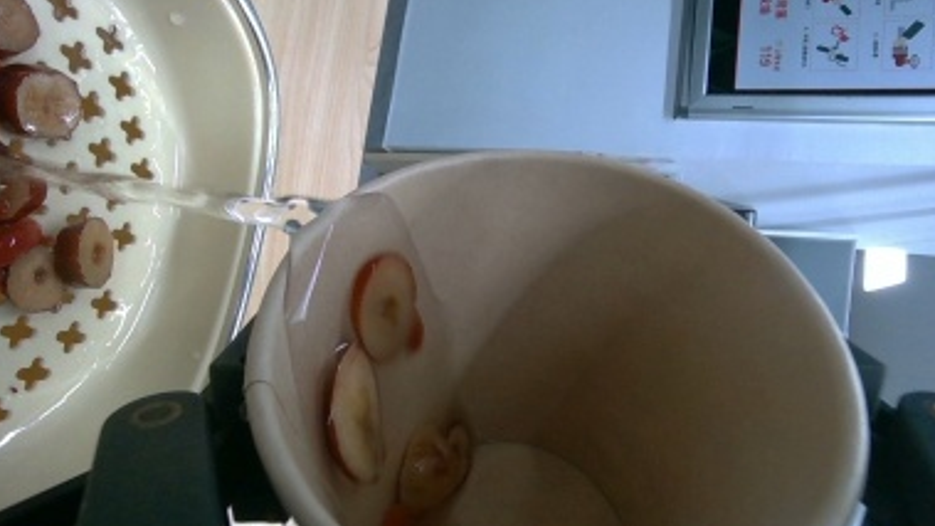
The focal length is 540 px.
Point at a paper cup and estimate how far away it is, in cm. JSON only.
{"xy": [642, 342], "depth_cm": 10.6}
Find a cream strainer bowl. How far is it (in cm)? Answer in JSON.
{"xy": [186, 218], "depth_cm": 15.5}
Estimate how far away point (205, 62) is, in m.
0.146
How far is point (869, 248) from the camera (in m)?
1.935
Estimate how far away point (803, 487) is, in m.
0.067
